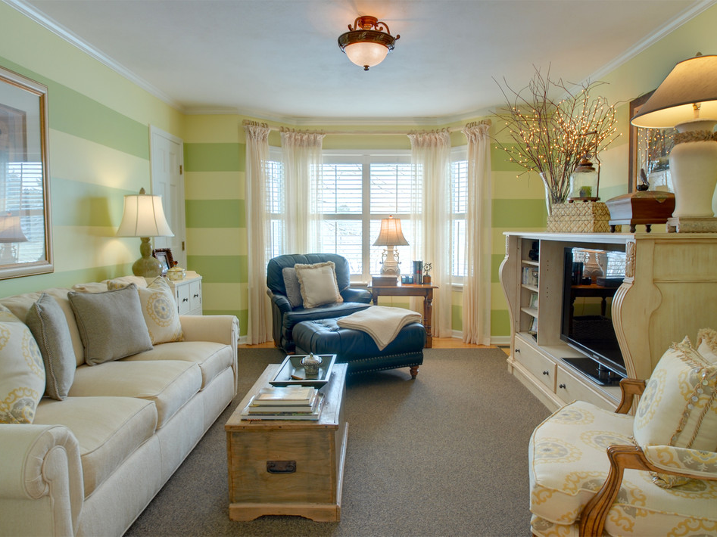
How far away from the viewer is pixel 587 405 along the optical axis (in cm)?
213

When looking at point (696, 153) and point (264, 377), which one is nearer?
point (696, 153)

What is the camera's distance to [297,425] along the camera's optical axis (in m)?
1.97

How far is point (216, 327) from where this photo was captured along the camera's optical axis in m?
3.28

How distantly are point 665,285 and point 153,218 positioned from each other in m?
3.31

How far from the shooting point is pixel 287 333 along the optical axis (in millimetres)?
4373

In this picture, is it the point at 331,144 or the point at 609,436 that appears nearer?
the point at 609,436

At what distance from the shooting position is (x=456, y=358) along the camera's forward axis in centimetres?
455

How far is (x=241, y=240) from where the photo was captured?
5102 mm

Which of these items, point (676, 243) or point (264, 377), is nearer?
point (676, 243)

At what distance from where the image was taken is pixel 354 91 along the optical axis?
4324 millimetres

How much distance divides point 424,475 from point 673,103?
2.09m

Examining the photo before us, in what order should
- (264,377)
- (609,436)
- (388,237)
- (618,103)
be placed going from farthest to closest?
(388,237) → (618,103) → (264,377) → (609,436)

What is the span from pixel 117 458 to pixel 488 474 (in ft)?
5.61

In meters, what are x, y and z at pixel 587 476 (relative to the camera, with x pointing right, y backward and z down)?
(0.76, -1.56, 0.69)

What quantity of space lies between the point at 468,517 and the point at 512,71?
3.31 meters

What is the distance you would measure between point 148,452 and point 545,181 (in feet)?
9.82

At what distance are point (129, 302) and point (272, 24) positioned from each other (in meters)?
1.91

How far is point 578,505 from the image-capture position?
1.55 metres

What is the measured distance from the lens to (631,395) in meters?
2.05

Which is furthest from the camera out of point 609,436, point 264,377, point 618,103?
point 618,103

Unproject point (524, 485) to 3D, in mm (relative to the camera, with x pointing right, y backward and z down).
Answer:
(798, -2254, 1047)

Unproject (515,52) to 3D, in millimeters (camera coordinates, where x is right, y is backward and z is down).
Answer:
(1137, -3384, -1562)
